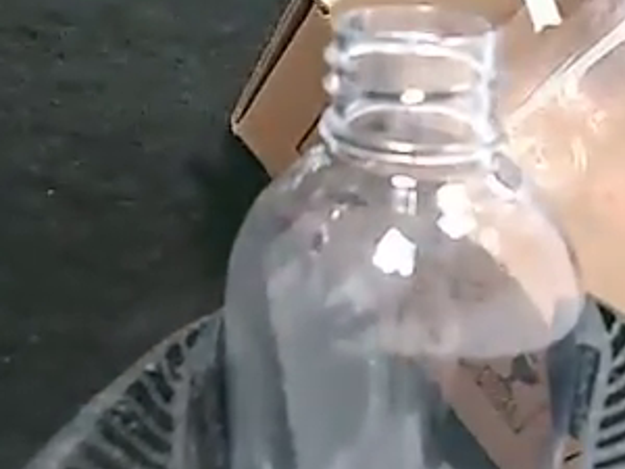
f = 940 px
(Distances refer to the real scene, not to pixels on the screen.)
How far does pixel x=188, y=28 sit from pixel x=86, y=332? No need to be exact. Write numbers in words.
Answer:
Nine centimetres
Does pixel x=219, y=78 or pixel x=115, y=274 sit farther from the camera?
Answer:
Pixel x=219, y=78
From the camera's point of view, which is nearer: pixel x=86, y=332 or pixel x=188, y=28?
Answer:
Pixel x=86, y=332
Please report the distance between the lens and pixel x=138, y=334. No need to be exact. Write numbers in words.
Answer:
Twenty centimetres
